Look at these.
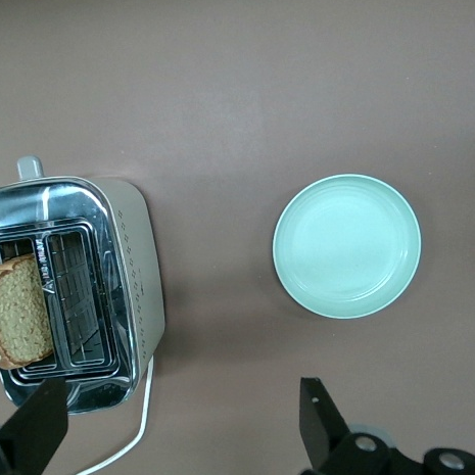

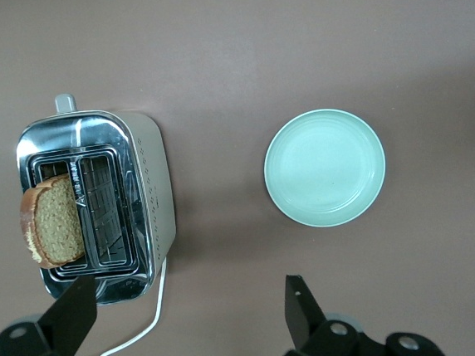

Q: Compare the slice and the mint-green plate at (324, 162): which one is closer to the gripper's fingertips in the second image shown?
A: the slice
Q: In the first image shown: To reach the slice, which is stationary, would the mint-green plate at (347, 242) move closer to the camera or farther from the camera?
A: closer
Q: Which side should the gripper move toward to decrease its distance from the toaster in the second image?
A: left
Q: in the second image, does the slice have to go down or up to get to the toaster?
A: up
